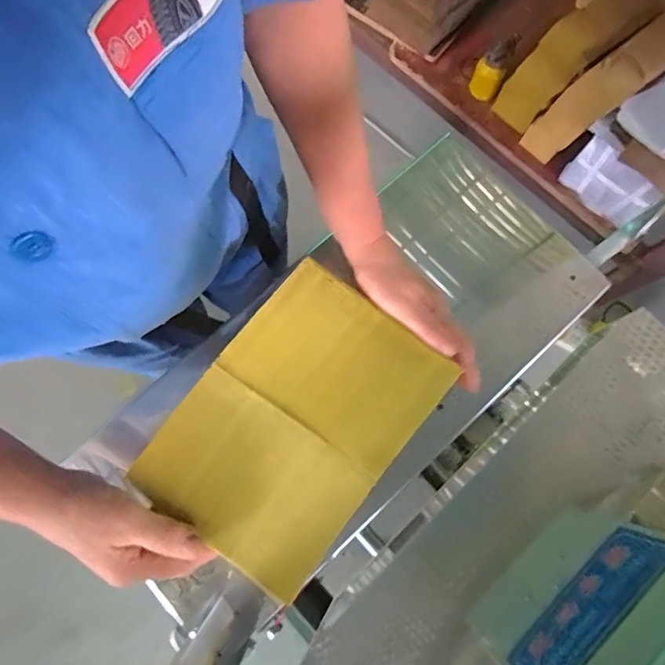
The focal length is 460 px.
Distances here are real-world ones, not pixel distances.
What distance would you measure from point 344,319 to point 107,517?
0.228 metres

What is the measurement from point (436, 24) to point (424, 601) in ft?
4.041

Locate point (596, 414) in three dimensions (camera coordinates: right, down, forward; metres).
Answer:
(0.574, 0.178, 1.006)

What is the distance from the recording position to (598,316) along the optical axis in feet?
4.215

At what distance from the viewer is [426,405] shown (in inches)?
14.61

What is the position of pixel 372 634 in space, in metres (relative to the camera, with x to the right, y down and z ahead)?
(0.081, 0.619, 0.950)

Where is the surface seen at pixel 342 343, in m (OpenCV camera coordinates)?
(0.008, 0.009, 0.384)

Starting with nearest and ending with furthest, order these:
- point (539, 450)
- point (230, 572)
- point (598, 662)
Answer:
1. point (230, 572)
2. point (598, 662)
3. point (539, 450)

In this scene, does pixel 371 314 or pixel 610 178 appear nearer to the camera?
pixel 371 314

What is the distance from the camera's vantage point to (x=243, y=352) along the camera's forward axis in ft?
1.248

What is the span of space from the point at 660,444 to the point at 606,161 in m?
0.554

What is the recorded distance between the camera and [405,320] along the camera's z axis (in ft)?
1.243

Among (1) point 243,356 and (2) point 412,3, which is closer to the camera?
(1) point 243,356

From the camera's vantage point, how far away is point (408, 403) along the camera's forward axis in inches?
14.69

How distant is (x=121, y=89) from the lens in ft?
0.590

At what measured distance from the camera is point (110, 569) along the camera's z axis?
1.075ft

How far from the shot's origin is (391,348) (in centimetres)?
38.0

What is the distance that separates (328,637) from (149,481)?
2.440 feet

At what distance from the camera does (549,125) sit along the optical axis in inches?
37.15

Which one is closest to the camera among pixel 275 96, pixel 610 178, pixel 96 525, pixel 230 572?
pixel 96 525

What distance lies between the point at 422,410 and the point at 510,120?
0.869 metres

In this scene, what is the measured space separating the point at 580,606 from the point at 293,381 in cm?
48.9

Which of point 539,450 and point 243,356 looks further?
point 539,450
